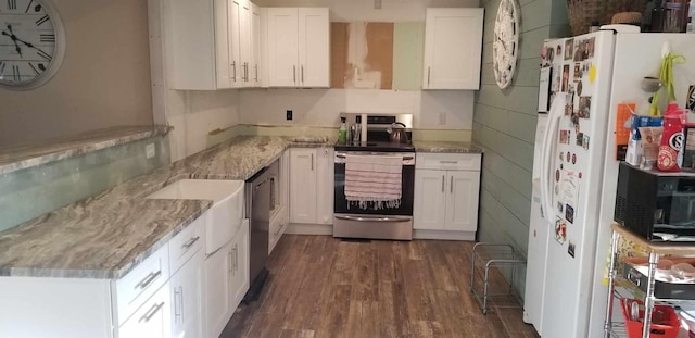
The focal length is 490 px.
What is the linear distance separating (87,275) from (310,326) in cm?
174

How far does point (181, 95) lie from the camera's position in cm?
362

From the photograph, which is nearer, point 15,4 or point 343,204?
point 15,4

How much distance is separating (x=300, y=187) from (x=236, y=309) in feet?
5.83

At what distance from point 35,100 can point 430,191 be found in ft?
10.8

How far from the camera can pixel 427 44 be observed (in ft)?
15.3

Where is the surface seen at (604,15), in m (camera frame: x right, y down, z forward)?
(1.25, -0.75, 2.38)

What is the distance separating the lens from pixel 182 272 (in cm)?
212

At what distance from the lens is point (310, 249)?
4.45 m

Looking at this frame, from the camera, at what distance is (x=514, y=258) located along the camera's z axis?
3.45 m

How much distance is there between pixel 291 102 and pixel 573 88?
330 cm

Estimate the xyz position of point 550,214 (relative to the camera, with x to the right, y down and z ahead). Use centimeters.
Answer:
(106, 24, 255)

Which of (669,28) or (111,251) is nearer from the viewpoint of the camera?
(111,251)

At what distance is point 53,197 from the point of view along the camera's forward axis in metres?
2.24

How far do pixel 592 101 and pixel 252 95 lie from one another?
3720 mm

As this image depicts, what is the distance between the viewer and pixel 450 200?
4625mm

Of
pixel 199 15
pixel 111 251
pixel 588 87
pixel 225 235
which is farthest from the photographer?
pixel 199 15

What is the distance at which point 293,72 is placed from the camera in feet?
15.6

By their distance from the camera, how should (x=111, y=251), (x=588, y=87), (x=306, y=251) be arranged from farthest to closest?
(x=306, y=251)
(x=588, y=87)
(x=111, y=251)

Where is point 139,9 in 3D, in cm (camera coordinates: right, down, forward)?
(-143, -110, 336)

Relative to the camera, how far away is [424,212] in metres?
4.65

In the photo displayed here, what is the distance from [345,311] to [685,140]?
2.17m

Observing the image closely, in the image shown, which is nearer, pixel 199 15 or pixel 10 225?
pixel 10 225
